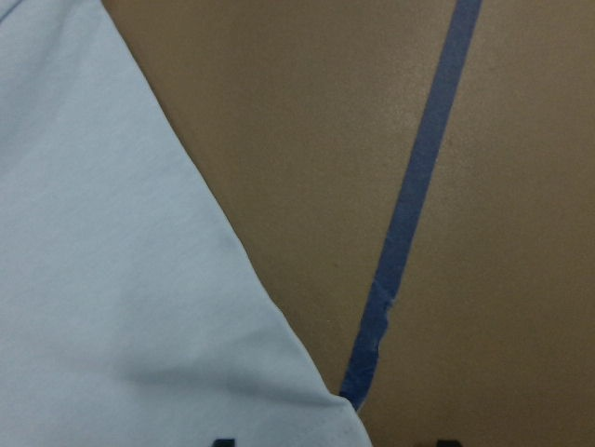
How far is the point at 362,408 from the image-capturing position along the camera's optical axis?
15.7 cm

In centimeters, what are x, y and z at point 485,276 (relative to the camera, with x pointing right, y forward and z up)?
(7.2, 16.5, -2.1)

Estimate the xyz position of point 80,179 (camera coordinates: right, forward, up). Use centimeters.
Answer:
(-8.6, 17.0, 1.7)

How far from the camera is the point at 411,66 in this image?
7.04 inches

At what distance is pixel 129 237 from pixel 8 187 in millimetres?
53

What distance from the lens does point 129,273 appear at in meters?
0.165

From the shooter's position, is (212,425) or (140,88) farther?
(140,88)

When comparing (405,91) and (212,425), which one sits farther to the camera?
(405,91)

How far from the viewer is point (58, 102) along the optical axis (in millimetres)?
176

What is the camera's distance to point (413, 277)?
165mm

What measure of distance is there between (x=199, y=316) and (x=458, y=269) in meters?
0.101

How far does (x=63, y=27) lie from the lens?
18.0 centimetres

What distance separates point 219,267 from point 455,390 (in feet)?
0.324

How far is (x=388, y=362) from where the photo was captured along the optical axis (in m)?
0.160

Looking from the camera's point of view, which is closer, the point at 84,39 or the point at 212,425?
the point at 212,425

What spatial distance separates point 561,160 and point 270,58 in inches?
4.95

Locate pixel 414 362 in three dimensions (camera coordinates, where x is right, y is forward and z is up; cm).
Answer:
(4.3, 16.0, -5.2)

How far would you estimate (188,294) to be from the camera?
0.164 metres

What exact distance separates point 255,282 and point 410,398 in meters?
0.071

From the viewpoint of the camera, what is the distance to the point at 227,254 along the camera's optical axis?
166mm

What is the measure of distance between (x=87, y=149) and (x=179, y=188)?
0.133ft
